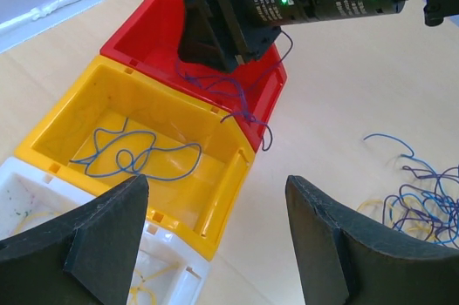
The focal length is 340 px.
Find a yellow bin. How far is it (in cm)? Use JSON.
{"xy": [111, 96], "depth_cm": 35.1}
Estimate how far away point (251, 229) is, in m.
0.356
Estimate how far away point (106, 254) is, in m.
0.101
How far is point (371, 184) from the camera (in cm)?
41.4
